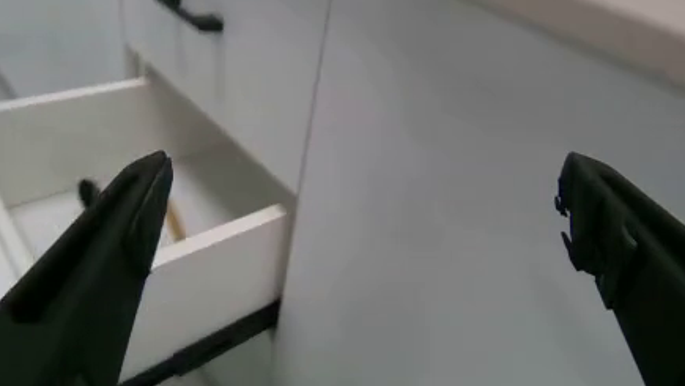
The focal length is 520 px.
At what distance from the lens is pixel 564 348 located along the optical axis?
309 millimetres

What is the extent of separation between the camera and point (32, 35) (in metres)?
1.089

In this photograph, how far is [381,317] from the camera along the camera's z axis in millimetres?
433

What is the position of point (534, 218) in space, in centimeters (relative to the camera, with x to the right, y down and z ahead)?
(11.0, 1.4, 29.7)

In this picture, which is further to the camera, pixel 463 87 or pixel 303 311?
pixel 303 311

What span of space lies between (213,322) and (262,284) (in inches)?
2.45

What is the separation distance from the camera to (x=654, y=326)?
8.8 cm

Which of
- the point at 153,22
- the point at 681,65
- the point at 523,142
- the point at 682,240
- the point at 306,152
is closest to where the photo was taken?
the point at 682,240

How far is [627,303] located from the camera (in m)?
0.097

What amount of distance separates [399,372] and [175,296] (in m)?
0.210

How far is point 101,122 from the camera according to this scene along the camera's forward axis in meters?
0.664

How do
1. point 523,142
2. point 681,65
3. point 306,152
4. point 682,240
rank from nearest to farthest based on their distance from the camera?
point 682,240
point 681,65
point 523,142
point 306,152

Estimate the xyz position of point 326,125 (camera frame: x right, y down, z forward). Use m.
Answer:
(-0.013, -0.054, 0.414)

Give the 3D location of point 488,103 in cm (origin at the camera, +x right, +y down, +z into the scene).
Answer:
(8.3, -5.1, 29.5)

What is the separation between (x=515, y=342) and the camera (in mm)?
335

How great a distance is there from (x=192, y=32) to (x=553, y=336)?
44.4 cm

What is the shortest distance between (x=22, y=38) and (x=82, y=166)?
704mm

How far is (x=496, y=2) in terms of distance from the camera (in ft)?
0.866

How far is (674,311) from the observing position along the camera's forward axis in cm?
8.2

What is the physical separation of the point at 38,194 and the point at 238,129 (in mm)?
322

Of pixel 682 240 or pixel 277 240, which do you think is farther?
pixel 277 240

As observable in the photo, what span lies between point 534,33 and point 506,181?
0.280 ft

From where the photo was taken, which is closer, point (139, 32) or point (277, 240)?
point (277, 240)
